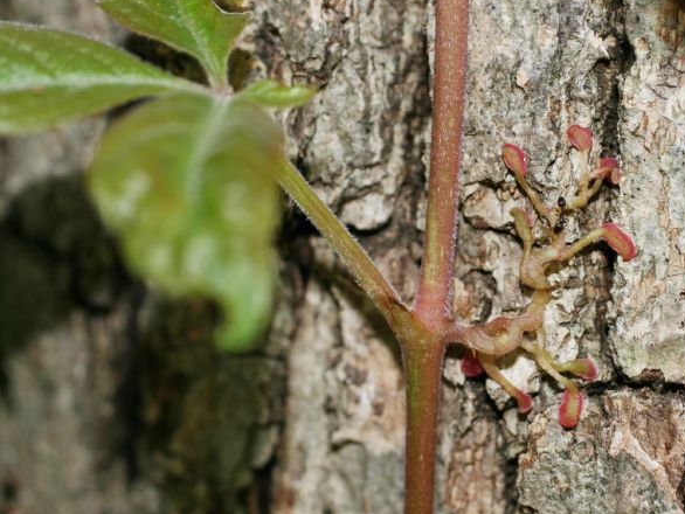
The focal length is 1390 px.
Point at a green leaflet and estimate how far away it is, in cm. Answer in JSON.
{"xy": [195, 202], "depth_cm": 9.5}
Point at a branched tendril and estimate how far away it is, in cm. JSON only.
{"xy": [540, 284], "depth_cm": 13.5}
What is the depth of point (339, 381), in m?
0.153
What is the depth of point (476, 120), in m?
0.138
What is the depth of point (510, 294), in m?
0.140
